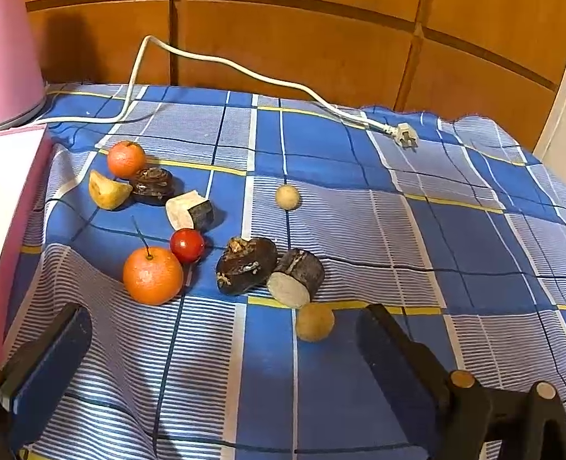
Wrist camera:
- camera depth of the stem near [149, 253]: 21 cm
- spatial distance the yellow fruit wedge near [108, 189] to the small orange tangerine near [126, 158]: 5 cm
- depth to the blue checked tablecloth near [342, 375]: 21 cm
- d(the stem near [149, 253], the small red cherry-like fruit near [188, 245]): 4 cm
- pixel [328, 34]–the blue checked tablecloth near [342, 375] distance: 47 cm
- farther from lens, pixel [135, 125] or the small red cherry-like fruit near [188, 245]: Pixel [135, 125]
